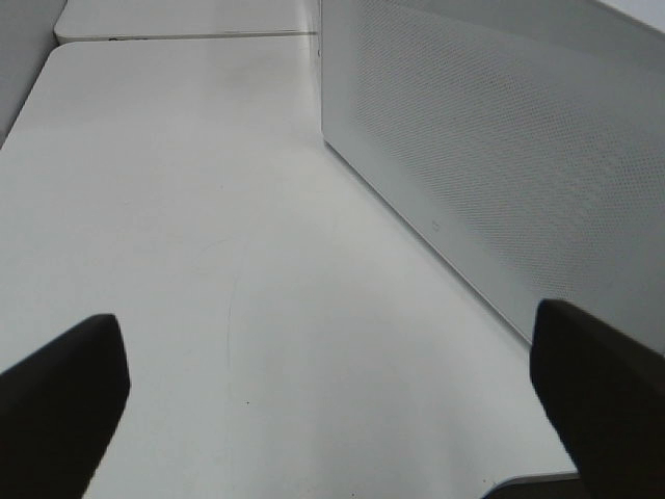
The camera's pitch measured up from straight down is 37 degrees.
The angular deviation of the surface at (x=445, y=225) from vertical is 2 degrees.
